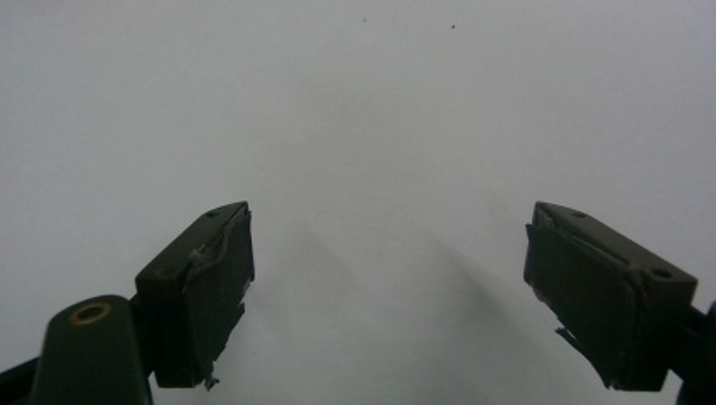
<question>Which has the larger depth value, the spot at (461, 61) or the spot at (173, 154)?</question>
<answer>The spot at (461, 61) is further.</answer>
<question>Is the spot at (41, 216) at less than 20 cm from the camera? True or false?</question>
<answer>true</answer>
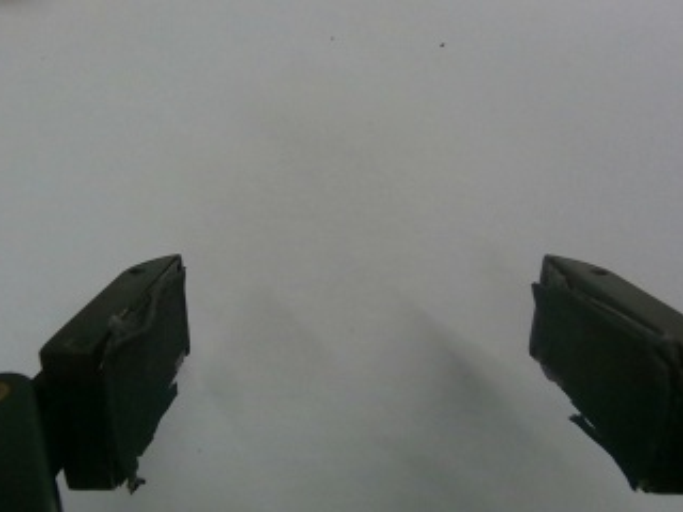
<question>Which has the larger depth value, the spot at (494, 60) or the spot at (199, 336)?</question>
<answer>The spot at (494, 60) is further.</answer>
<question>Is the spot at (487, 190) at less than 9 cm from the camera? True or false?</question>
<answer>false</answer>
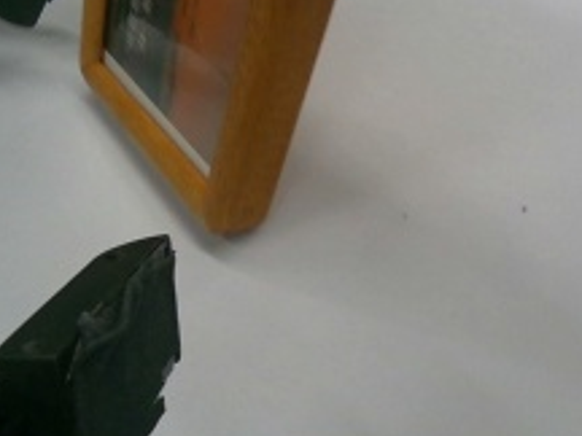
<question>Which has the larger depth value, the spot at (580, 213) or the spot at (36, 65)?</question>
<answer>The spot at (36, 65) is further.</answer>
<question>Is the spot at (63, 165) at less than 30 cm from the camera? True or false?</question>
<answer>true</answer>
